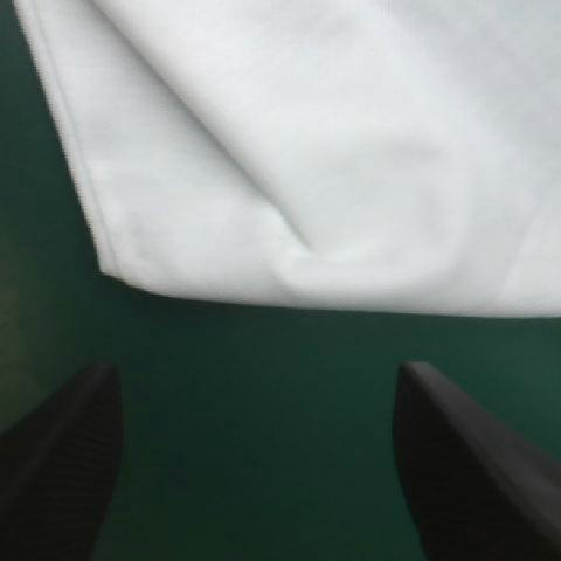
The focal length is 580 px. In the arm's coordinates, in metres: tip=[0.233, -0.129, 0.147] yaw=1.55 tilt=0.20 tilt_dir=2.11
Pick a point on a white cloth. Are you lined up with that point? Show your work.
White cloth: pixel (427, 157)
Going straight down, the gripper lands at: (228, 307)
Offset right in the image ≈ 0.064 m
Offset up in the image ≈ 0.042 m
Image right, in the arm's axes = (cos(yaw), sin(yaw)) = (cos(1.55), sin(1.55)) = (0.021, 1.000)
Image up, in the arm's axes = (-sin(yaw), cos(yaw)) = (-1.000, 0.021)
Move = offset right * image right + offset up * image up = 0.064 * (0.021, 1.000) + 0.042 * (-1.000, 0.021) = (-0.041, 0.065) m
Goal = tip + move = (0.233, -0.129) + (-0.041, 0.065) = (0.192, -0.064) m
Distance to move = sqrt((-0.041)^2 + 0.065^2) = 0.077 m
Lined up (within 0.02 m)? 0.077 >= 0.02, so no
